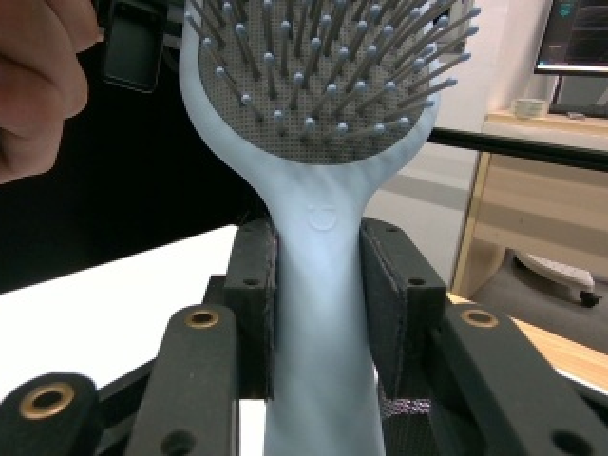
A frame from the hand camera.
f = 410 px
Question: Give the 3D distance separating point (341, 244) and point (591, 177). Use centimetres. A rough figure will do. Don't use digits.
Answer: one hundred thirty-nine centimetres

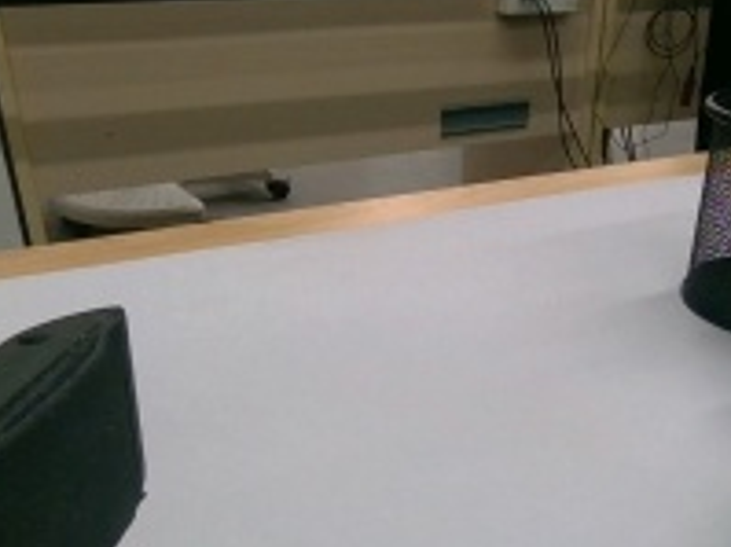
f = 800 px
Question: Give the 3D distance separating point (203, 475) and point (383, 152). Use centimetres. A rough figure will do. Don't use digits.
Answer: one hundred forty-one centimetres

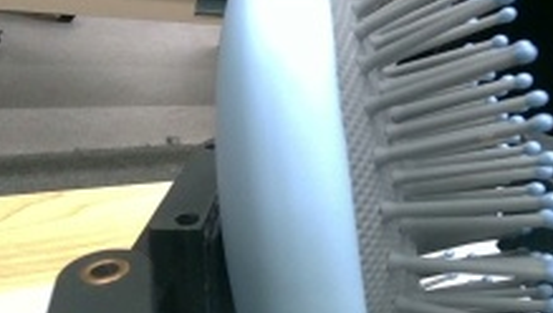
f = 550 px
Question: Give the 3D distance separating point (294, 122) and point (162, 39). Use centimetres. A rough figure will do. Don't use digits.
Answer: two hundred six centimetres

